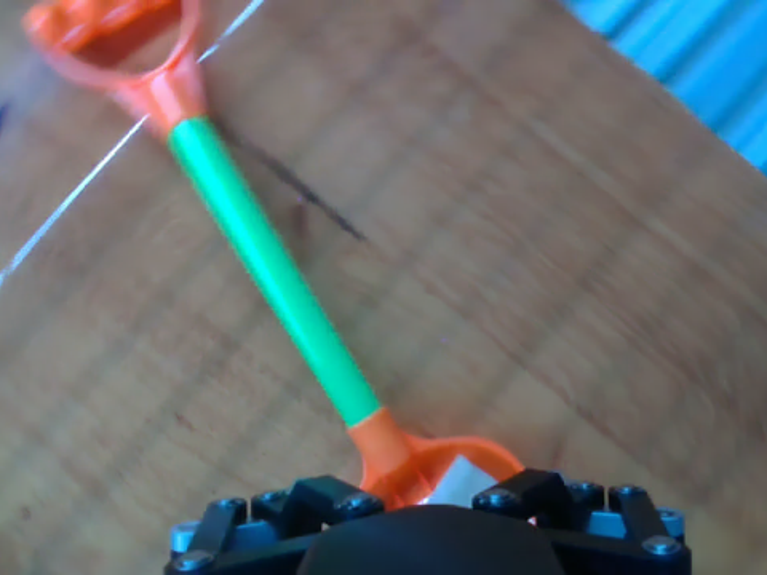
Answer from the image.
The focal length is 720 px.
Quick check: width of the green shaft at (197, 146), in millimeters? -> Something like 21 mm.
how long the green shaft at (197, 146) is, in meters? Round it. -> It's about 0.17 m long.
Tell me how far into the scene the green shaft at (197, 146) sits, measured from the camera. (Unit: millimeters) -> Somewhere near 354 mm.
